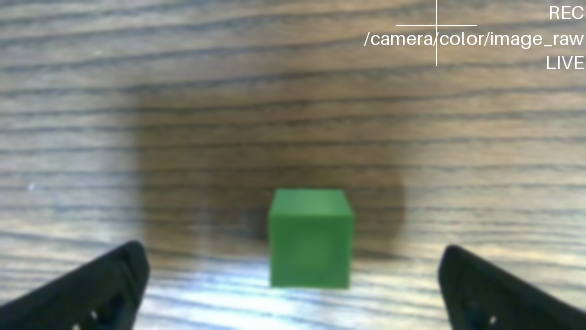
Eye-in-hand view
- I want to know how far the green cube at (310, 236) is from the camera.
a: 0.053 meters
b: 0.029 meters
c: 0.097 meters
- c
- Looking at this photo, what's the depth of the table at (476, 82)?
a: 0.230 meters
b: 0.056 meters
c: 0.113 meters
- c
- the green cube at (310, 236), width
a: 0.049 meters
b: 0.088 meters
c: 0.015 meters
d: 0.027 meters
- d
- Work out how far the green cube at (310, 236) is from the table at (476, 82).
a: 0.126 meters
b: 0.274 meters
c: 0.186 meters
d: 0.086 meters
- d
